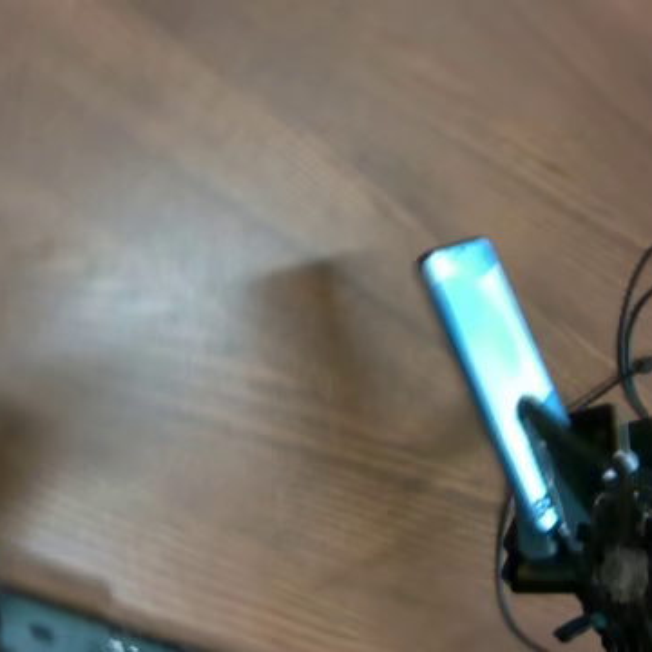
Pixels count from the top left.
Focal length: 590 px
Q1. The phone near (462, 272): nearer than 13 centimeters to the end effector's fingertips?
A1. No

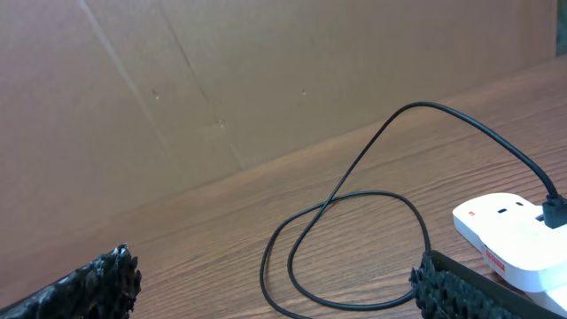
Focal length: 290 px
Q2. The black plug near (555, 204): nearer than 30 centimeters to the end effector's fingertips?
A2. Yes

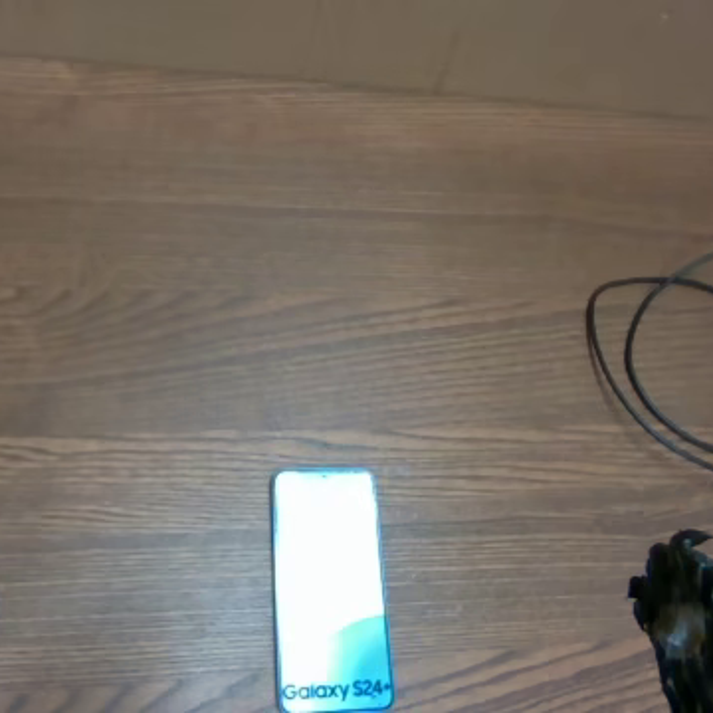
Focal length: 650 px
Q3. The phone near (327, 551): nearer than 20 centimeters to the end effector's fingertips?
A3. No

